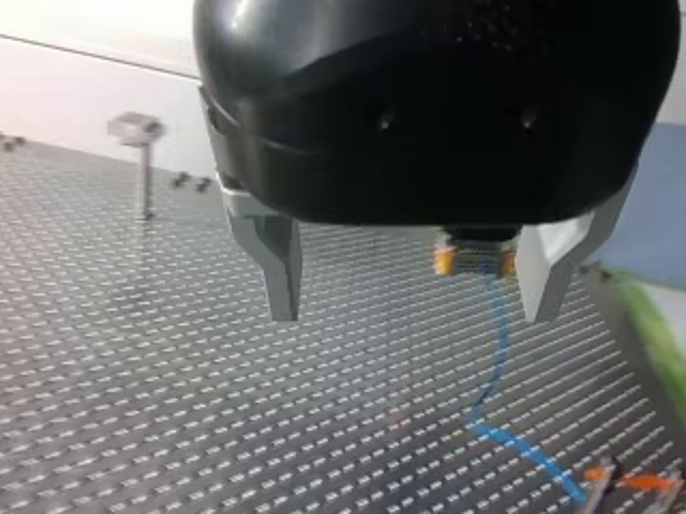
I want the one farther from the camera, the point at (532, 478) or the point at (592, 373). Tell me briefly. The more distant is the point at (592, 373).
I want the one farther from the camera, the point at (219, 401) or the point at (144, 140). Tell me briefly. The more distant is the point at (144, 140).
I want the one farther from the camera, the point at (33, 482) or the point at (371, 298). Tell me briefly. The more distant is the point at (371, 298).
